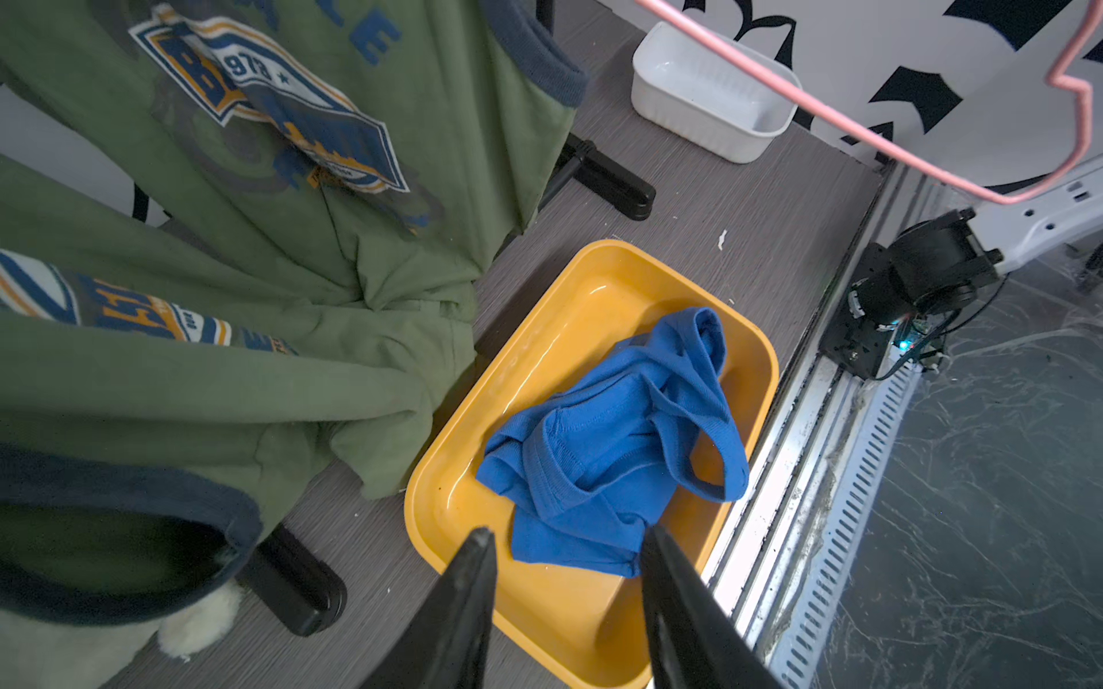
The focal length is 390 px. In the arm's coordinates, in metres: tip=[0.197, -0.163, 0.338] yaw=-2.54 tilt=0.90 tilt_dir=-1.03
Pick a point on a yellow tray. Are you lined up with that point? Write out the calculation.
Yellow tray: pixel (569, 613)
Spot straight below the gripper: (541, 527)
Gap right in the image ≈ 0.027 m
Gap up in the image ≈ -0.070 m
Image right, in the arm's axes = (cos(yaw), sin(yaw)) = (cos(-2.54), sin(-2.54)) = (-0.824, -0.566)
Image up, in the arm's axes = (-sin(yaw), cos(yaw)) = (0.566, -0.824)
Move = gap right × image right + gap up × image up = 0.027 × (-0.824, -0.566) + (-0.070) × (0.566, -0.824) = (-0.062, 0.042) m
Goal = tip + move = (0.197, -0.163) + (-0.062, 0.042) = (0.135, -0.121) m
Distance to move = √((-0.062)² + 0.042²) = 0.075 m
Lined up (within 0.02 m)? 0.075 ≥ 0.02, so no
